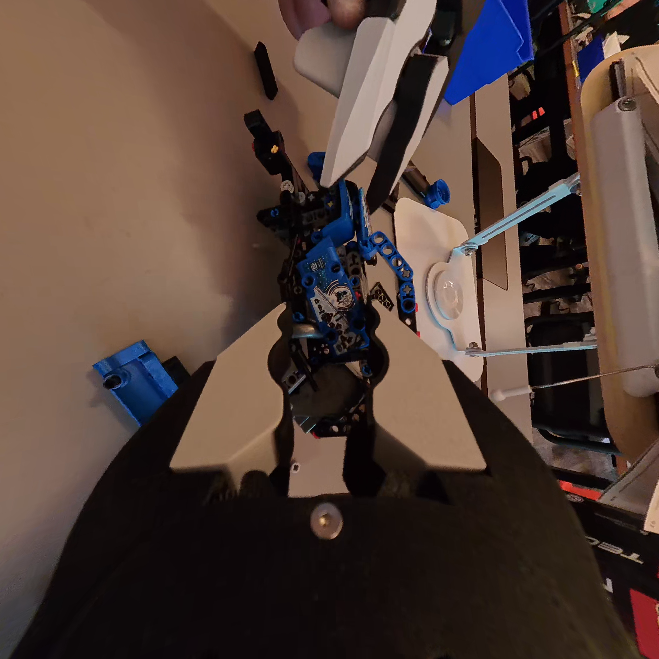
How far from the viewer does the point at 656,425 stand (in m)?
0.176

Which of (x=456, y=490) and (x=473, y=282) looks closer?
(x=456, y=490)

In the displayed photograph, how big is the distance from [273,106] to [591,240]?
27.5cm

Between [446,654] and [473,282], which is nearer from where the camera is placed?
[446,654]

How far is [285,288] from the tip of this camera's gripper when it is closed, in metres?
0.027

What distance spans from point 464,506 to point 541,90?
2.887 m

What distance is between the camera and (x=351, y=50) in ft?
0.392

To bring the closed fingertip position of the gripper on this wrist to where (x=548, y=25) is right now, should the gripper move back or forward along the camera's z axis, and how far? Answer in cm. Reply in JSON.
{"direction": "forward", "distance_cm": 155.8}

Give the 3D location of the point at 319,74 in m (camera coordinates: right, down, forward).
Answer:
(-0.005, -0.126, 0.137)

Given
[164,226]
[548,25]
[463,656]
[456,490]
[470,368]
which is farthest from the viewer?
[548,25]

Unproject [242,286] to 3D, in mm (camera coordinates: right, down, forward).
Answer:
(-63, -31, 198)

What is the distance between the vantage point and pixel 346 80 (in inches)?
4.85

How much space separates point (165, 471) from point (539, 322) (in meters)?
1.503

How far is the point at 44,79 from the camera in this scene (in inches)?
5.72

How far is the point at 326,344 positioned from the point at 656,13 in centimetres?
287.7

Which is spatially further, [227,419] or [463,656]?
[227,419]

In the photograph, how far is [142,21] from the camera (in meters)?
0.177

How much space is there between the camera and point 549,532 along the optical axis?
0.052 metres

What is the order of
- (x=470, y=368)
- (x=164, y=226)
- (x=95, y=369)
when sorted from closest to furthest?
(x=95, y=369) < (x=164, y=226) < (x=470, y=368)

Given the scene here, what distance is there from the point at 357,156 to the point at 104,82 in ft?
0.521

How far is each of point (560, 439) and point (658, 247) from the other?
1.341 metres

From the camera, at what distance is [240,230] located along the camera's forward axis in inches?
7.95

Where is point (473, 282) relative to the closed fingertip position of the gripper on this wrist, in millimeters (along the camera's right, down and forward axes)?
(209, -53, 249)

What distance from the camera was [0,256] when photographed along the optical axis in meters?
0.129

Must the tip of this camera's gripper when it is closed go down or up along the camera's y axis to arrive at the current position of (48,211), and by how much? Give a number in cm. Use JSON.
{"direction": "up", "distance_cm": 4.5}

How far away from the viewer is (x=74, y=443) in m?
0.137

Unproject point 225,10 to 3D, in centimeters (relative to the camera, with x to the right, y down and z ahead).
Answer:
(-8.0, -24.6, 21.3)
